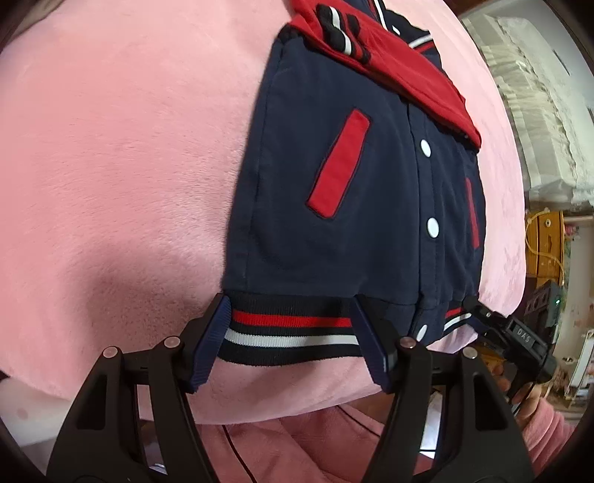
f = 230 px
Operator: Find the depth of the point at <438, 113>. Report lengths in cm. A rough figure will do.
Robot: 22
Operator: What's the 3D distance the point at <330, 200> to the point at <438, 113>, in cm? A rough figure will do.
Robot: 23
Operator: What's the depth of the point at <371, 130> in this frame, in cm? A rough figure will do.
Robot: 18
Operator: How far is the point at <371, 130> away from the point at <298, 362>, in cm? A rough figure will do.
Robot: 20
